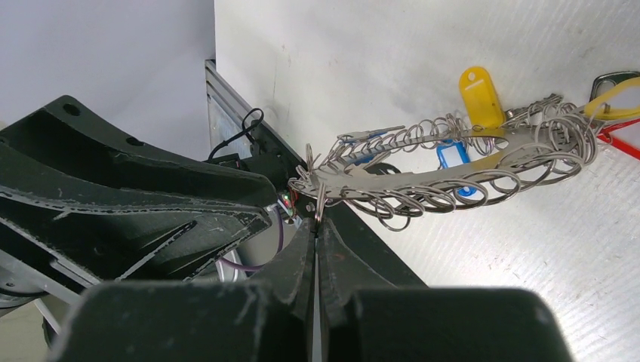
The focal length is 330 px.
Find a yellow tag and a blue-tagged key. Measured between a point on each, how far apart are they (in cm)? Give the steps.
Yellow tag: pixel (478, 93), depth ≈ 22.2 cm
Blue-tagged key: pixel (452, 154), depth ≈ 25.2 cm
Offset in the image plane ≈ 3.9 cm
Depth offset = 25.2 - 22.2 = 3.0 cm
Straight-line distance = √(offset in the image plane² + depth offset²) = √(3.9² + 3.0²) = 4.9 cm
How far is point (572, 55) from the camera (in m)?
0.178
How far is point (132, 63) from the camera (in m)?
0.566
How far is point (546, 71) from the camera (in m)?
0.190
